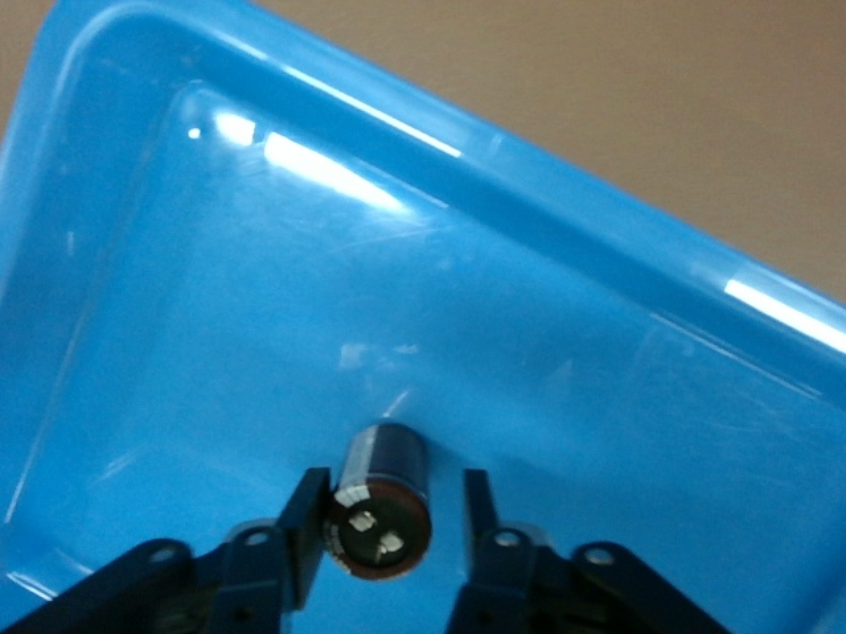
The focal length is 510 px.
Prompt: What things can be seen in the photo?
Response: A plastic tray, a cylindrical capacitor with two metal terminals, and two black gripper fingers on a brown surface.

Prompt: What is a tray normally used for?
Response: It is normally used to hold or carry things.

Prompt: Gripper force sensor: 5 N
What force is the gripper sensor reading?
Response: 5 N.

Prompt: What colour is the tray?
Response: Bright blue.

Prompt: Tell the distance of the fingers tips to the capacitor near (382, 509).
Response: 0.03 m

